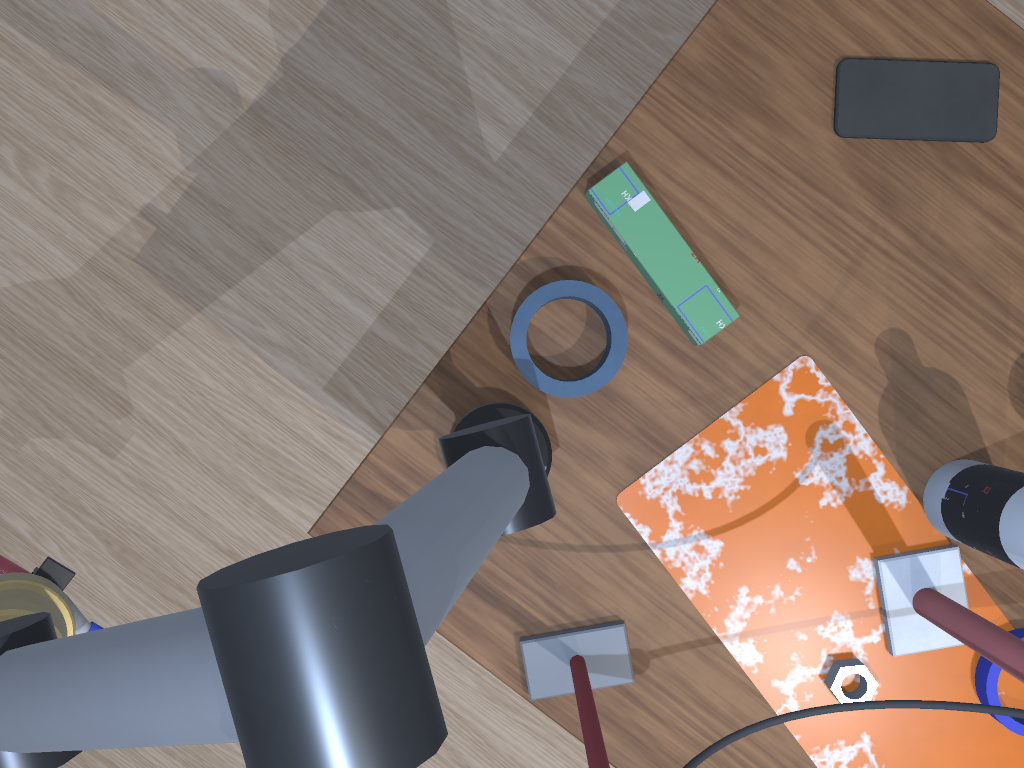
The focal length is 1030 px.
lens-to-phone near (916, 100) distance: 94.3 cm
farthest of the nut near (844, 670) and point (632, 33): point (632, 33)
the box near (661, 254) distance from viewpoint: 91.7 cm
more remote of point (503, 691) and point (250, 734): point (503, 691)
